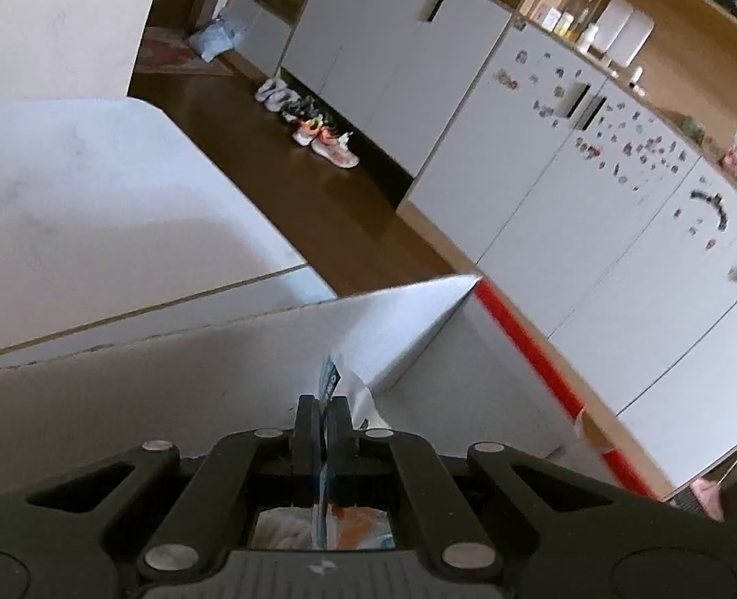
Input: Tell me how far into the scene the spot at x=521, y=20 sits, measured from the camera.
A: 2.95 metres
B: 5.56 metres
C: 0.83 metres
D: 1.57 metres
Output: D: 1.57 metres
Input: Could you check which is nearer to the camera, the spot at x=285, y=221 or the spot at x=167, y=465?
A: the spot at x=285, y=221
B: the spot at x=167, y=465
Output: B: the spot at x=167, y=465
Input: Determine the distance from the spot at x=167, y=465 to the spot at x=553, y=409.
A: 0.21 metres
B: 0.11 metres
Output: A: 0.21 metres
Input: What is the Euclidean distance between the spot at x=521, y=20 and the spot at x=666, y=43?
A: 0.89 metres
B: 0.38 metres
C: 1.38 metres
D: 0.58 metres
Output: D: 0.58 metres
Input: what depth is the spot at x=80, y=488 at
A: 0.07 metres
B: 0.05 metres
C: 0.11 metres
D: 0.03 metres
Output: A: 0.07 metres
Input: For this image, determine the depth of the spot at x=698, y=183.
A: 6.83 metres
B: 1.34 metres
C: 2.31 metres
D: 3.97 metres
Output: B: 1.34 metres
Input: Is the spot at x=553, y=409 at less than 0.1 metres from the camera?
A: Yes
B: No
Output: B: No
Input: So is the spot at x=666, y=43 further from the camera than 0.66 metres, would you say?
A: Yes
B: No
Output: A: Yes
